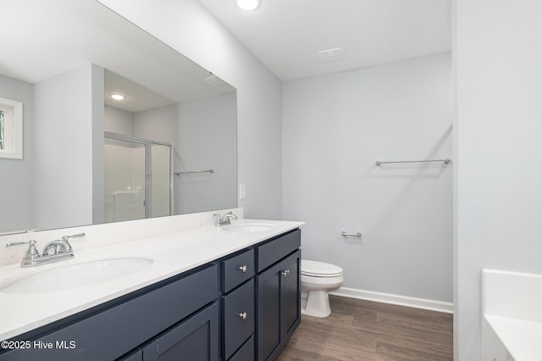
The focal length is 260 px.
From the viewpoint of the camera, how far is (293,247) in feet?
5.98

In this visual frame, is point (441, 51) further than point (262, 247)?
Yes

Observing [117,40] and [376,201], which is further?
[376,201]

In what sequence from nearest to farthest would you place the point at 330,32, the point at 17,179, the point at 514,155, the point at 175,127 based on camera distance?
the point at 17,179, the point at 514,155, the point at 175,127, the point at 330,32

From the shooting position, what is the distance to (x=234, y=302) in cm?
116

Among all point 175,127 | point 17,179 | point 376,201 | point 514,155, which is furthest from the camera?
point 376,201

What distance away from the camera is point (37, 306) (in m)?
0.59

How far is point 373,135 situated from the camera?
2.59 m

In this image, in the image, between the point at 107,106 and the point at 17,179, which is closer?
the point at 17,179

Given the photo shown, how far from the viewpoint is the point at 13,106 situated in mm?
939

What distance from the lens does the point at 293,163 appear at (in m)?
2.94

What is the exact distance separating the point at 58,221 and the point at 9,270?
241 millimetres

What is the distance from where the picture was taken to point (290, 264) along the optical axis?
176 cm

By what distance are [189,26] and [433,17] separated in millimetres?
1755

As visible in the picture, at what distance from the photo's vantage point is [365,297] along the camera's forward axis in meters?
2.59

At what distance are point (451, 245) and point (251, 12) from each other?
2.55m

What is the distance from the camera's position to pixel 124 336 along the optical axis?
0.70 meters

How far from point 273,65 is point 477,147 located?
6.61 feet

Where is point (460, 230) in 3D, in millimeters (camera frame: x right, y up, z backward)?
(879, -230, -1193)

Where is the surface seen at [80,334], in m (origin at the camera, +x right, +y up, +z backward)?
(-0.45, -0.36, -0.60)

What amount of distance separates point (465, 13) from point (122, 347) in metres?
1.83

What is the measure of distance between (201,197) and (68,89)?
96 cm

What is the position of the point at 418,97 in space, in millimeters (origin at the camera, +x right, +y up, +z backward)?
(1395, 787, -2424)
